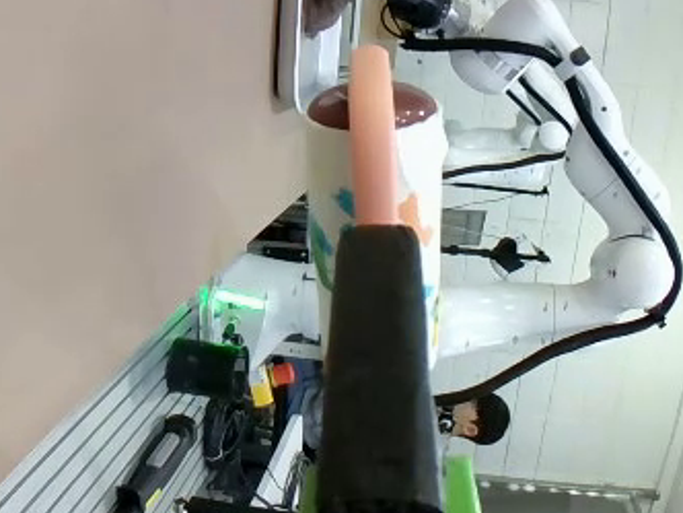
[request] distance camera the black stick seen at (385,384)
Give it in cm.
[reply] 11.7 cm
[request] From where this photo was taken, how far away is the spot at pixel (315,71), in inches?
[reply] 41.9 in
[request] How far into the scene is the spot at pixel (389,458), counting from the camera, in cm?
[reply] 10.3 cm
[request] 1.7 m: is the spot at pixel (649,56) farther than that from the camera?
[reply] Yes
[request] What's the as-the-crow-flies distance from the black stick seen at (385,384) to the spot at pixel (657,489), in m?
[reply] 4.802 m
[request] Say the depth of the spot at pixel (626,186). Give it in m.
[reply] 0.976 m
